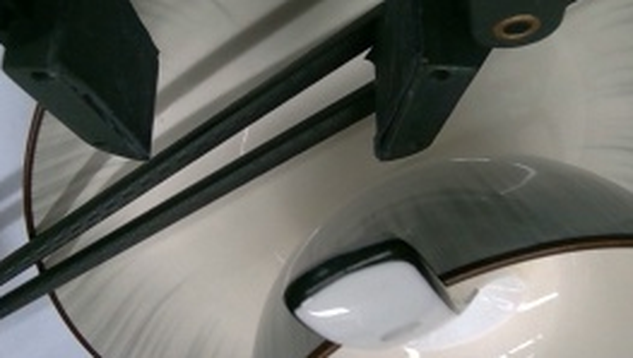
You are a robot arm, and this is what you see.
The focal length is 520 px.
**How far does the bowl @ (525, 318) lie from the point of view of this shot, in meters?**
0.159

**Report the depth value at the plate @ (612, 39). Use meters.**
0.136

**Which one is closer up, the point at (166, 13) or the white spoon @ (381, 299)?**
white spoon @ (381, 299)

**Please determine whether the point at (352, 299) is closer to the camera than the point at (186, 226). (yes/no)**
Yes

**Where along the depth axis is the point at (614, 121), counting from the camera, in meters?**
0.153

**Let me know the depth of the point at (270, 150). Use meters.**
0.101

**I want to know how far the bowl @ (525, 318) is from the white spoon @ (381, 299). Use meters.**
0.110

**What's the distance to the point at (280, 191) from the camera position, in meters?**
0.156

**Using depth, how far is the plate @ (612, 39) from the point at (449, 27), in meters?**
0.095

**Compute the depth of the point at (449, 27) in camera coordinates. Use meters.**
0.067

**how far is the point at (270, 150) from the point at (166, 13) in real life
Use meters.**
0.040

